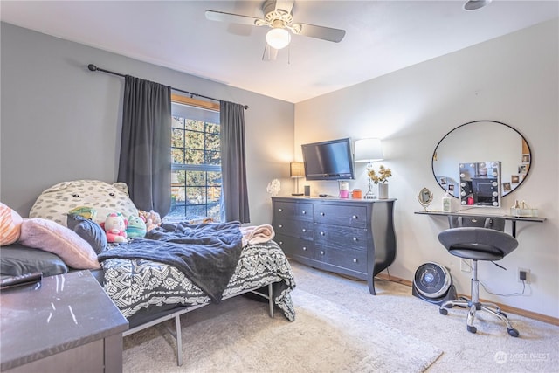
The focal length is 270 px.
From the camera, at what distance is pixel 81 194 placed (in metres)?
2.38

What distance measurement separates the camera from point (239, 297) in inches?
103

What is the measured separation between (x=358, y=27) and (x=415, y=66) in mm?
1130

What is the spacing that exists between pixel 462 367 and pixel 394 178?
2.00m

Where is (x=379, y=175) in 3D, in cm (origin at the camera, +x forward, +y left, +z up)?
(335, -124, 14)

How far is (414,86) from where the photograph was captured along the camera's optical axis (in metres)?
3.05

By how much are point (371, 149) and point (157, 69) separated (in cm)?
263

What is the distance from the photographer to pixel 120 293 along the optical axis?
59.3 inches

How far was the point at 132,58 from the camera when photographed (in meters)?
2.86

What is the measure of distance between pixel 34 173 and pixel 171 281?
5.79ft

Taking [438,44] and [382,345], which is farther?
[438,44]

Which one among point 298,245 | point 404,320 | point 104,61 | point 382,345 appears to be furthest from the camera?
point 298,245

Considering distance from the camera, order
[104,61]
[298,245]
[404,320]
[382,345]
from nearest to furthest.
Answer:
[382,345] < [404,320] < [104,61] < [298,245]

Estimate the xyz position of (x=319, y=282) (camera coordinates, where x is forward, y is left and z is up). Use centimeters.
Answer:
(309, -46, -110)

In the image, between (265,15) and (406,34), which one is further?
(406,34)

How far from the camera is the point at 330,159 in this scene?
12.0 feet

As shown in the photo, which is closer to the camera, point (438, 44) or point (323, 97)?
point (438, 44)

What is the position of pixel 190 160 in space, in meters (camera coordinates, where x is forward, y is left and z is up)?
(3.38, 1.11, 0.33)

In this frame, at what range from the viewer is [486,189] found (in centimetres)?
255

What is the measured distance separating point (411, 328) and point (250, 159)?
8.96 feet

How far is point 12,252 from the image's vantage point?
127 cm

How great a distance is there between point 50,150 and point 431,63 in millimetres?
3862

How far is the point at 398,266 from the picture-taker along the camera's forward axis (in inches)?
125
